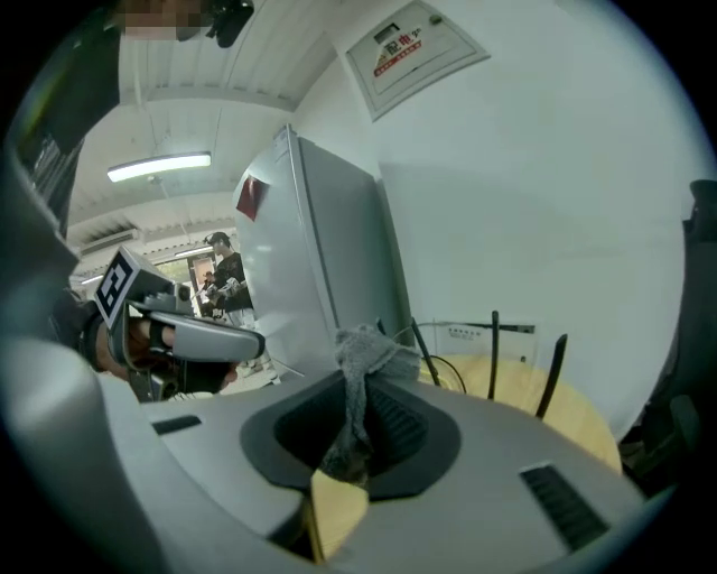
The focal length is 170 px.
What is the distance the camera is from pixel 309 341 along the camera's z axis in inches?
20.46

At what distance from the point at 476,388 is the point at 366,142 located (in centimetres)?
117.5

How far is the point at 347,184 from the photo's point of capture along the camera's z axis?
0.614 metres

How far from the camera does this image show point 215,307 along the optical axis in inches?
92.58

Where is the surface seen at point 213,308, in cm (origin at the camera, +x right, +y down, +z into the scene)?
(-241.6, 40.4, 232.5)

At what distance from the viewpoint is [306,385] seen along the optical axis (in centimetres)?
7.8

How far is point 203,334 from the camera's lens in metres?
0.110

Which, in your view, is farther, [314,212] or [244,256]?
[244,256]

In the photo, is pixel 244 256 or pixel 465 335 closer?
pixel 465 335

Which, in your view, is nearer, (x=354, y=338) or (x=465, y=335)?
(x=354, y=338)

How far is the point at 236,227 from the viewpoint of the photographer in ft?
2.272

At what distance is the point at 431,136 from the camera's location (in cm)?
40.1

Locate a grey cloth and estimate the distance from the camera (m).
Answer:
(361, 357), 0.099 m

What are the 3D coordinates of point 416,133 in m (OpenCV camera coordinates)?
(0.195, -0.499, 0.431)

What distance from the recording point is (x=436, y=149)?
40.9 cm

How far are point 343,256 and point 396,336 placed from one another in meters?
0.523

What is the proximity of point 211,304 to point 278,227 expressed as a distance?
116.13 inches

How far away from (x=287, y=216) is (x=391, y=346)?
47.4 centimetres
